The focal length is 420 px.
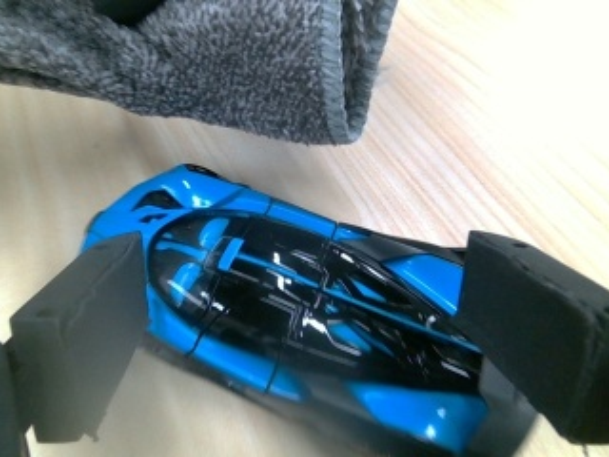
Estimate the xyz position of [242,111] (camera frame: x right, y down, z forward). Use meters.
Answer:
(-0.020, -0.037, 0.129)

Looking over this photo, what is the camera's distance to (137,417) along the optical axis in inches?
5.18

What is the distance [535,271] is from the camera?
0.077 metres

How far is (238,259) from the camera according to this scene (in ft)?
0.425

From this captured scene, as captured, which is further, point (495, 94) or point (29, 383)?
point (495, 94)

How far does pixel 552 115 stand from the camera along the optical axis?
8.21 inches

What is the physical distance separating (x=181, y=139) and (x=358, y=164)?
8.5 cm

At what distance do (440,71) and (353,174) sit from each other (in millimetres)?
85

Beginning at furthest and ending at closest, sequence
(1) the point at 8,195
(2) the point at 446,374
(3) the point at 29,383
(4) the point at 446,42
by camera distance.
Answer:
(4) the point at 446,42, (1) the point at 8,195, (2) the point at 446,374, (3) the point at 29,383

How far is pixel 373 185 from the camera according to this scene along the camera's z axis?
0.184m

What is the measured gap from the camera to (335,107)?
11.5cm

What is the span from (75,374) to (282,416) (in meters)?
0.090

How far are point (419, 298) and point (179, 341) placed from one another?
72mm

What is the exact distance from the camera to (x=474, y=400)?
96 millimetres

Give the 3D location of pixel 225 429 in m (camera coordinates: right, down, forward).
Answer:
(-0.026, 0.065, 0.131)

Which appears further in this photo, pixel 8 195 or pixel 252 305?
pixel 8 195

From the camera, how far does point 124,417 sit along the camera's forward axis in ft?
0.430

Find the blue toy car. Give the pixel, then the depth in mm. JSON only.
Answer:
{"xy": [292, 305], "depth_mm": 122}
